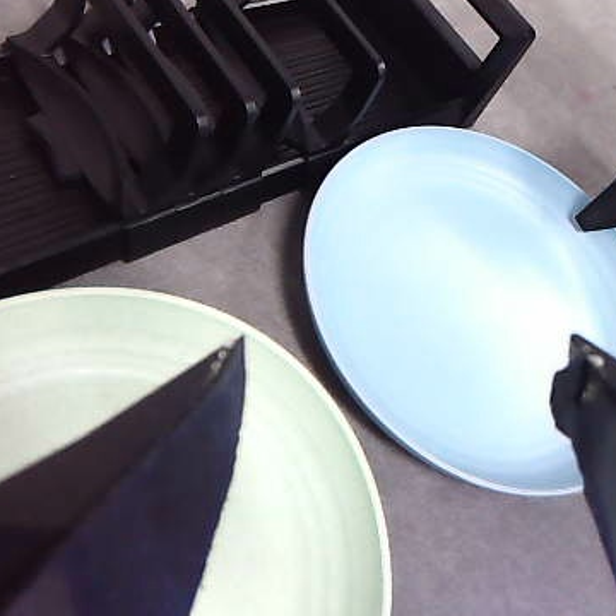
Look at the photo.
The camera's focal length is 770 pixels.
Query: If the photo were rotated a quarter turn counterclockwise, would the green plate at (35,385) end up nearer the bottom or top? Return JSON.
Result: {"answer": "bottom"}
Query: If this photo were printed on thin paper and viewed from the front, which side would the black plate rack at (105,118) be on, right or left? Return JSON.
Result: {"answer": "left"}
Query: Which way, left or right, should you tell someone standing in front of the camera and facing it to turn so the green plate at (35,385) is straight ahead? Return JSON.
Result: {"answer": "right"}
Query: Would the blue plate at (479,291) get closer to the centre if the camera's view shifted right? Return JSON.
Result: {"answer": "yes"}
